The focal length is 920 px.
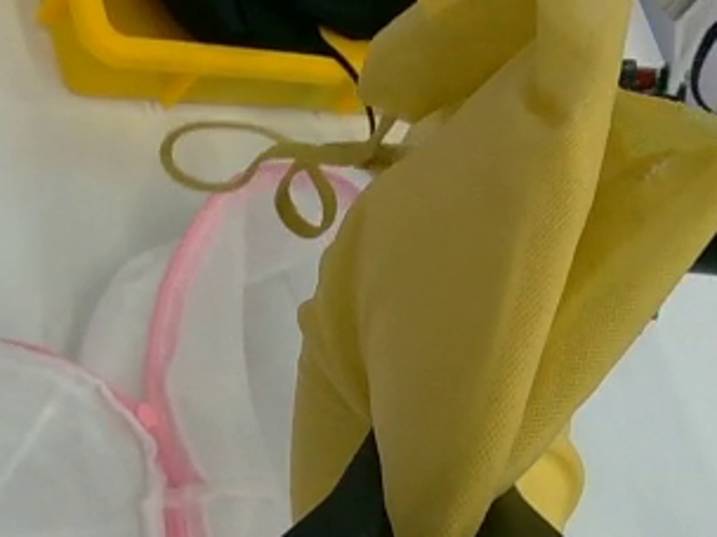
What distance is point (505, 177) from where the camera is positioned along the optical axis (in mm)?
102

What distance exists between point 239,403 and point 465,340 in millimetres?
350

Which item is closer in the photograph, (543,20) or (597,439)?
(543,20)

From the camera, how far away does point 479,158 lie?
0.108 meters

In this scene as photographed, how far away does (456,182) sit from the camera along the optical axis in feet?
0.361

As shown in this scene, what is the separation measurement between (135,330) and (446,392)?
34.1 centimetres

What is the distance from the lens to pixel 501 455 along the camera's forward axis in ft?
0.301

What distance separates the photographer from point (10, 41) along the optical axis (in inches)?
18.80

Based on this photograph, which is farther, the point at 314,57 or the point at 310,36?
the point at 310,36

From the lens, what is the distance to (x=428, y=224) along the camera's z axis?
0.364 ft

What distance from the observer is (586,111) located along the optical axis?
4.05 inches

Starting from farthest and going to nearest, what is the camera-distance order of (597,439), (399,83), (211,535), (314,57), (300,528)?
(597,439) → (314,57) → (211,535) → (399,83) → (300,528)

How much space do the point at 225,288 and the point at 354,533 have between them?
34.8 cm

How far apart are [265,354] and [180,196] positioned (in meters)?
0.107

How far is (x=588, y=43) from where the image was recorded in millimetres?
107

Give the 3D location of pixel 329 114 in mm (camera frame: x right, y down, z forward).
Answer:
(-18, -99, 603)

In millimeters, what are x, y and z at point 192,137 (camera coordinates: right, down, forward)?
(-91, -72, 524)

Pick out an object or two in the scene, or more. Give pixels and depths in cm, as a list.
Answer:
- mustard-yellow soft fabric bra (482, 276): 9.9 cm
